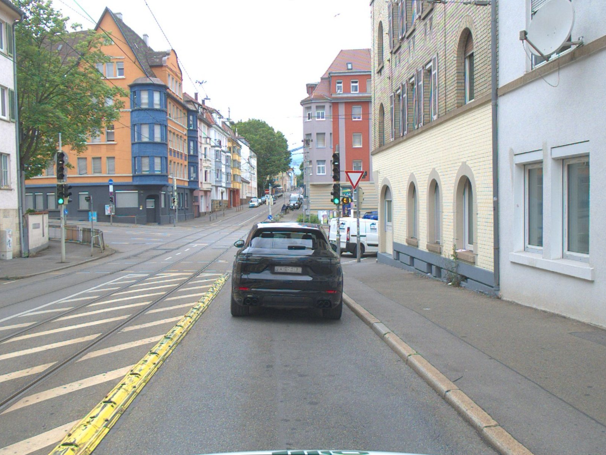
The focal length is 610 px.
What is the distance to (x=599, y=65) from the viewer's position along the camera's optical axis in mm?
8615

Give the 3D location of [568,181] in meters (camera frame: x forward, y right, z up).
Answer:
(9.91, 4.26, 0.71)

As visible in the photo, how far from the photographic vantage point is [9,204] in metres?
27.6

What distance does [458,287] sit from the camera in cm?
1473

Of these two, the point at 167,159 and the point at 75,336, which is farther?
the point at 167,159

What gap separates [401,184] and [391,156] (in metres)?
2.00

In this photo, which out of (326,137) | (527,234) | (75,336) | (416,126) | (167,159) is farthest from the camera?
(326,137)

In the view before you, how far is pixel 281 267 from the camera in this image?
9.98 m

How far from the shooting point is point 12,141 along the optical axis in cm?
2805

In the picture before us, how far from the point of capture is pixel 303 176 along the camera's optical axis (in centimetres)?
7938

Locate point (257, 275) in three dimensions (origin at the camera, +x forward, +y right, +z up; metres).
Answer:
(9.96, -0.74, -0.75)

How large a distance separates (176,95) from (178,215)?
46.4 ft

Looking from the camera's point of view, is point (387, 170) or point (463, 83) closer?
point (463, 83)

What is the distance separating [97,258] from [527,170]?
21.4 meters

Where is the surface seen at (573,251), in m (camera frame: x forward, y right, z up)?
(9.86, 4.31, -0.36)

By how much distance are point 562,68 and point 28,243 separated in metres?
27.6

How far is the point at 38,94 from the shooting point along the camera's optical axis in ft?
122

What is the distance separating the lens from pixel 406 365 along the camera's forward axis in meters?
7.28

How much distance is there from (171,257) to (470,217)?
1684cm

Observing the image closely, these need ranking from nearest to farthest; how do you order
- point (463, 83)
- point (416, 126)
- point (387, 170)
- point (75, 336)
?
point (75, 336), point (463, 83), point (416, 126), point (387, 170)

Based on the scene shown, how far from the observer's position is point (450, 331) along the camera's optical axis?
909 cm

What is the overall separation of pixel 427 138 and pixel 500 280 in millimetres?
6717
